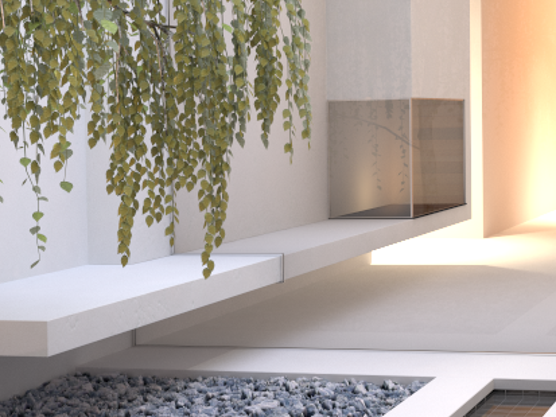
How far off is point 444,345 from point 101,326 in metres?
1.42

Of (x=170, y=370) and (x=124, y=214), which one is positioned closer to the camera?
(x=124, y=214)

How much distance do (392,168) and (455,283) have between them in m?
0.52

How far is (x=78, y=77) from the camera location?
2.30m

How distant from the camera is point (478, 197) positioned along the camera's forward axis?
436 cm

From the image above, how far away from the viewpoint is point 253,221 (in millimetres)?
4792

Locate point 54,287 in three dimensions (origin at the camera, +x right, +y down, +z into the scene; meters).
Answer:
(-0.72, 0.26, 4.17)

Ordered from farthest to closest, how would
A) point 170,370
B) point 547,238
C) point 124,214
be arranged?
point 170,370
point 547,238
point 124,214

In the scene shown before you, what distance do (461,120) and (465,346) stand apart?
889mm

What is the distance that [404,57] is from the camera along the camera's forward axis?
4450mm

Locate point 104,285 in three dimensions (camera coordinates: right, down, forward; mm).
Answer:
(-554, 261, 4127)

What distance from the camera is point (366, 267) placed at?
458 cm

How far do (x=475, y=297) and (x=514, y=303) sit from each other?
0.52 feet

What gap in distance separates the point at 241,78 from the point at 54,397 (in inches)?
86.5

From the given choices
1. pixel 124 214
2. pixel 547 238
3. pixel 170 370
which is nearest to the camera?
pixel 124 214

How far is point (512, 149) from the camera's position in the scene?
169 inches

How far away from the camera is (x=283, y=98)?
469cm

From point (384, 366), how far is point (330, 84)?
1.15m

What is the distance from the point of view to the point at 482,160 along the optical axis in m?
4.34

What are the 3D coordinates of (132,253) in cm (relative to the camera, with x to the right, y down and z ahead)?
(-53, 17, 472)

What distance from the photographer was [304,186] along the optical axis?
4678 mm

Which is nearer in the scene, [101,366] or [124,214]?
[124,214]

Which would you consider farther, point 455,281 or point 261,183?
point 261,183
